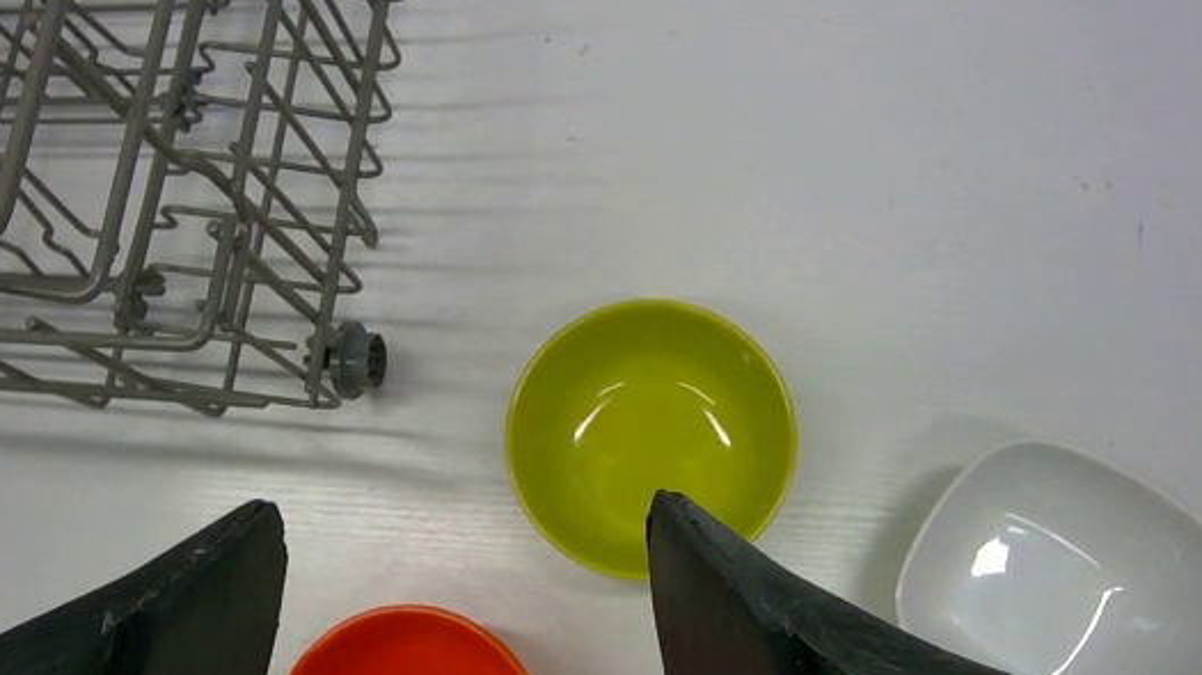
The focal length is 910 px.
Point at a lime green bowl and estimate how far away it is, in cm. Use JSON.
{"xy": [653, 396], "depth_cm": 39.9}
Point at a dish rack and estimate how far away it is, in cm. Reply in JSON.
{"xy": [72, 156], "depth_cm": 48.8}
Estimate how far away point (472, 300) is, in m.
0.437
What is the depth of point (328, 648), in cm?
35.7
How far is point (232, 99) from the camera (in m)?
0.462
